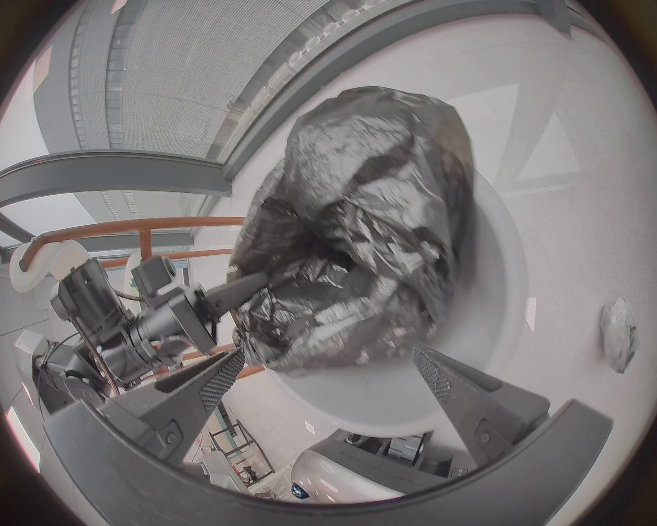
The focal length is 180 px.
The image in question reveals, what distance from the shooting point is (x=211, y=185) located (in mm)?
777

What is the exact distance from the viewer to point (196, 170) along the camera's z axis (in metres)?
0.709

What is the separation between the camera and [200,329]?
11.0cm

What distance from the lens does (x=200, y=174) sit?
728 millimetres

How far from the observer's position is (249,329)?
5.88 inches

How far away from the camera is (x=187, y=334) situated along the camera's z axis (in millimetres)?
105

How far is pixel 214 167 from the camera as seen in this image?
2.550 ft

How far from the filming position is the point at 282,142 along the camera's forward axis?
525 millimetres

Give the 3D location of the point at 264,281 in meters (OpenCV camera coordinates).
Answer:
(-0.065, 0.018, 0.173)

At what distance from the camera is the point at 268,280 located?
177 millimetres

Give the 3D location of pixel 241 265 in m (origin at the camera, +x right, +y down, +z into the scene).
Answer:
(-0.085, 0.002, 0.162)

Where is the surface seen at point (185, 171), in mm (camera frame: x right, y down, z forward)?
(-711, -459, 671)
